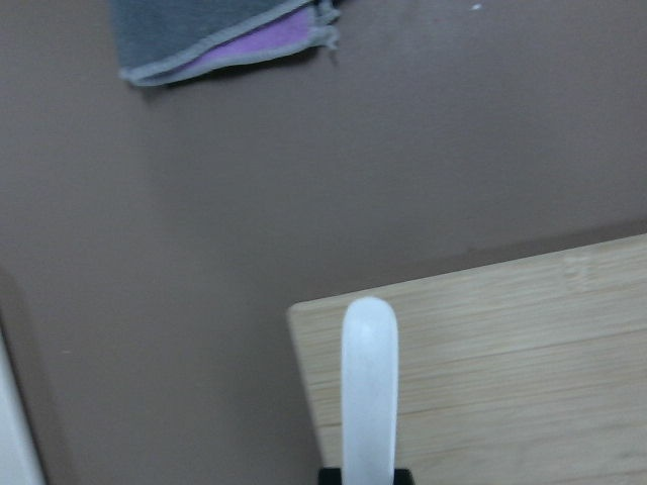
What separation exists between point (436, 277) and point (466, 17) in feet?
0.430

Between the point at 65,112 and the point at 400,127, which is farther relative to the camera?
the point at 65,112

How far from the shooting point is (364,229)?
248mm

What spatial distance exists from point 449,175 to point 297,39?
104 mm

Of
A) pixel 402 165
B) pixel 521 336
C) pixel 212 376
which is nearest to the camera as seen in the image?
pixel 521 336

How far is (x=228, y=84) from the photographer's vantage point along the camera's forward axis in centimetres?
25.5

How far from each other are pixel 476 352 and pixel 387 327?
0.108 m

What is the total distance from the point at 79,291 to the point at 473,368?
0.223 metres

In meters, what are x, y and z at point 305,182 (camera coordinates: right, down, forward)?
(-0.010, -0.032, 0.252)

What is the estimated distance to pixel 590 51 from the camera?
22.6cm

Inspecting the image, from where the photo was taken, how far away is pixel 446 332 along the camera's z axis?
229mm

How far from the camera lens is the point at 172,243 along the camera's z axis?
0.870 feet

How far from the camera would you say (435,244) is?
24.2cm

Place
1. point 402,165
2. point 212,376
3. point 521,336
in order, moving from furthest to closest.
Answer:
point 212,376 → point 402,165 → point 521,336

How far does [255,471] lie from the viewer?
264 mm

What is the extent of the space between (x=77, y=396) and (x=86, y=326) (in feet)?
0.140

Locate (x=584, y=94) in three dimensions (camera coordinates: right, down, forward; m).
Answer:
(0.127, -0.072, 0.228)

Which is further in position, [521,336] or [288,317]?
[288,317]

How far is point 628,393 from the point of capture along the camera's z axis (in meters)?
0.216

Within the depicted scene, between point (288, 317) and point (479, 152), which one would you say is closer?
point (479, 152)

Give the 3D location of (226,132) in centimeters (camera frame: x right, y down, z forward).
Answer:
(-5.4, -5.9, 25.7)

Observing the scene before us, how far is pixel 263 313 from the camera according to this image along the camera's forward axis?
25.9 cm

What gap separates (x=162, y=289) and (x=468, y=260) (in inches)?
6.69
